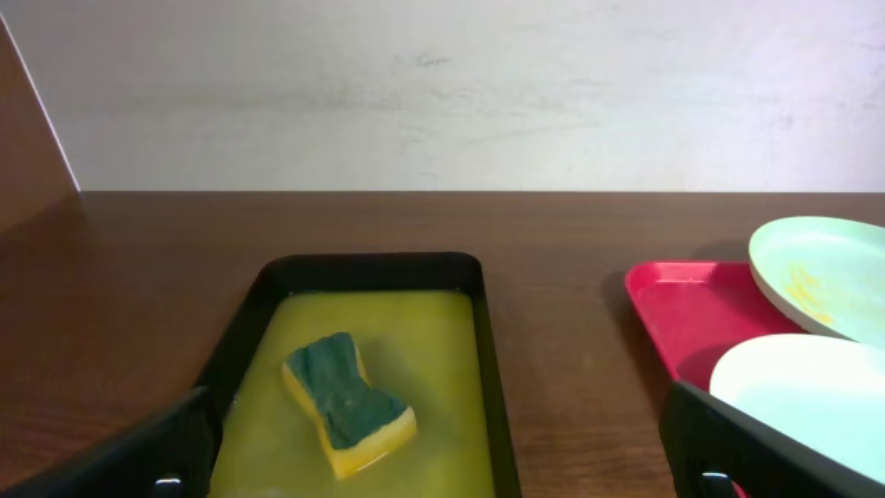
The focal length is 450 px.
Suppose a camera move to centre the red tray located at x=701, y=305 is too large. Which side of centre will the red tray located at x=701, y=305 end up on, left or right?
left

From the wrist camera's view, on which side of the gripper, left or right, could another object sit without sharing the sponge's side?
right

